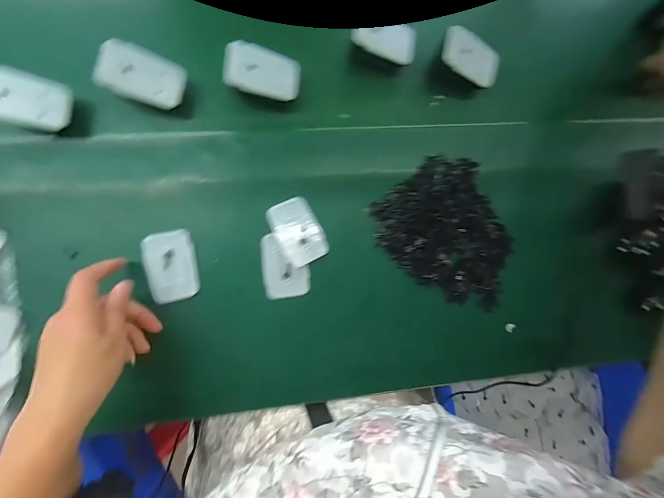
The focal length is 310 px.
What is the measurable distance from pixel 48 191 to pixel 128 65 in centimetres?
14.7

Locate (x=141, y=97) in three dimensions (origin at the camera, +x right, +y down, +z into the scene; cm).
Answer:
(-18.3, -14.6, 29.5)

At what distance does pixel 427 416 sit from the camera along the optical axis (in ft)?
0.782

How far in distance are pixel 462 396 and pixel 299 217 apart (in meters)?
0.513

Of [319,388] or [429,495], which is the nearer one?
[429,495]

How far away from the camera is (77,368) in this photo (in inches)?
8.86

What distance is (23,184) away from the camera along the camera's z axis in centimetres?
29.6

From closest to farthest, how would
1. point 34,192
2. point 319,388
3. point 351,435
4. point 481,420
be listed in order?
point 351,435
point 34,192
point 319,388
point 481,420

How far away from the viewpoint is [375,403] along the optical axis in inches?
13.48

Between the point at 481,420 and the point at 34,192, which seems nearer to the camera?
the point at 34,192

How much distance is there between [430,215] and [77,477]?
0.383 m

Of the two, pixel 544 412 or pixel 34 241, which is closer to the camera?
pixel 34 241

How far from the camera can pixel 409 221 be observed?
0.346 m

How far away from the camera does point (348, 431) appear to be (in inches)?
9.05

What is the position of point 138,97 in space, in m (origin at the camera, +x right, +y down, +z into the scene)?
(-0.185, -0.146, 0.294)

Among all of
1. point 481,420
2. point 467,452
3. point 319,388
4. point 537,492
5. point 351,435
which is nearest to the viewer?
point 537,492

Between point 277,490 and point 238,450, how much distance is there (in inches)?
5.73

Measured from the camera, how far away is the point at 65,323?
9.22 inches

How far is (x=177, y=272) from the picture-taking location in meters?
0.315

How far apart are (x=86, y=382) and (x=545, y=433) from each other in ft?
2.497

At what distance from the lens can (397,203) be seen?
346 mm

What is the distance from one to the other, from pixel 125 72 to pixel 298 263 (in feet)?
0.808

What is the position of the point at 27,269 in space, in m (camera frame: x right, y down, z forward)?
(-0.297, 0.020, 0.299)
